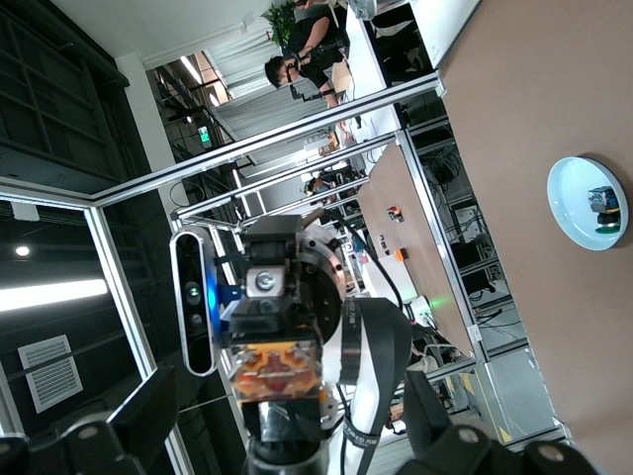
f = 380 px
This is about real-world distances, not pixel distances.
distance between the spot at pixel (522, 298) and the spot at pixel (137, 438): 120.8 cm
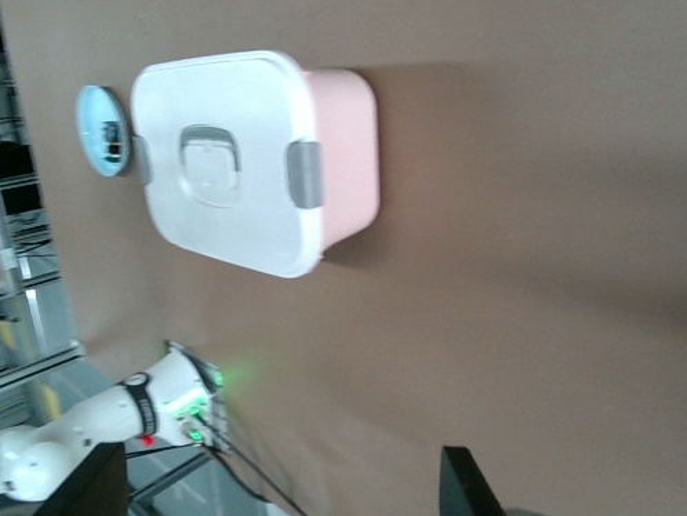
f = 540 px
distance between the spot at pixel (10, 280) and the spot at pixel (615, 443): 216.6 cm
